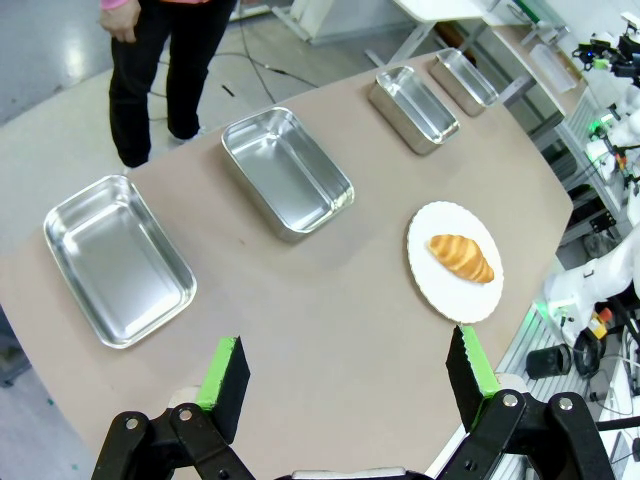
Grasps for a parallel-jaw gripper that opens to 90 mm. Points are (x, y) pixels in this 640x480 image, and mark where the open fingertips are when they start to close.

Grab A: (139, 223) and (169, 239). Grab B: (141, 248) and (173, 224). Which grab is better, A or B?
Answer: B

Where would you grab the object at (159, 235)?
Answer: [[147, 242], [167, 230]]

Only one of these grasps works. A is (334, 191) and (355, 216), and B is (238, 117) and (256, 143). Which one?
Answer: B

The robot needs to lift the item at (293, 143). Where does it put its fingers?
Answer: [[236, 205], [265, 191]]

